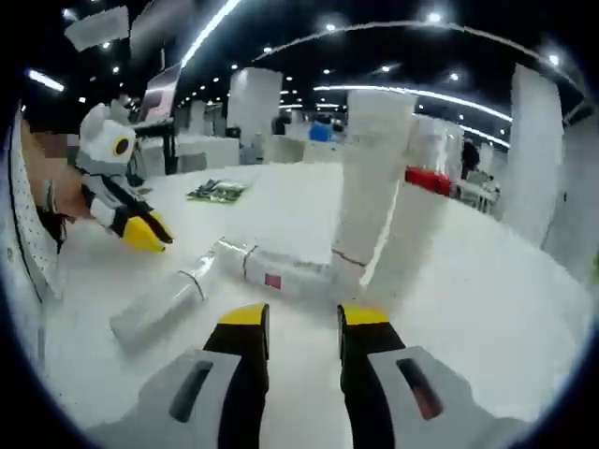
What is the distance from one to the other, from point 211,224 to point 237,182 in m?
0.24

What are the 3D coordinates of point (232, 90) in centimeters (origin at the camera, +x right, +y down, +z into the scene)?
(-180.6, -336.4, 407.3)

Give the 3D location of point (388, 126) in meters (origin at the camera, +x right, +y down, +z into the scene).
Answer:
(0.065, -0.071, 0.128)

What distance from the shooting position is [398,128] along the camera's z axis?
124mm

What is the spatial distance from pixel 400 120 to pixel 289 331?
19.3 centimetres

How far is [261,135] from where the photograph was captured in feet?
13.74

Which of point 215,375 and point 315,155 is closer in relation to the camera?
point 215,375

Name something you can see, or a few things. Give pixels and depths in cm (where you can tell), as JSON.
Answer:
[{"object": "red band", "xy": [428, 180]}, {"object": "clear bottle", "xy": [159, 305]}, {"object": "green packet", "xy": [216, 192], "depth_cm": 41.3}, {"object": "red label", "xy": [272, 281], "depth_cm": 18.4}, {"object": "tall white tube", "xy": [370, 188], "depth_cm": 14.8}]

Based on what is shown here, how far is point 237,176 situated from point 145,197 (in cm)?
28.8

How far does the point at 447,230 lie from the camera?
1.374 ft

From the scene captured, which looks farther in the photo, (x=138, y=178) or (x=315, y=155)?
(x=315, y=155)

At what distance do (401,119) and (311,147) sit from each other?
2.98m

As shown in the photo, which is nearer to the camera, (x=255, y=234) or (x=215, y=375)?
(x=215, y=375)

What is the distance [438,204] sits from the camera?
109 millimetres

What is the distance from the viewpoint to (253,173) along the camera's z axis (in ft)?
2.06

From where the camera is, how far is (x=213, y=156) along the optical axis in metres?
1.89

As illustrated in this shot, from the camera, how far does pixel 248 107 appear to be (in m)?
4.04

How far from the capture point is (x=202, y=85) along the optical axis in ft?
13.32
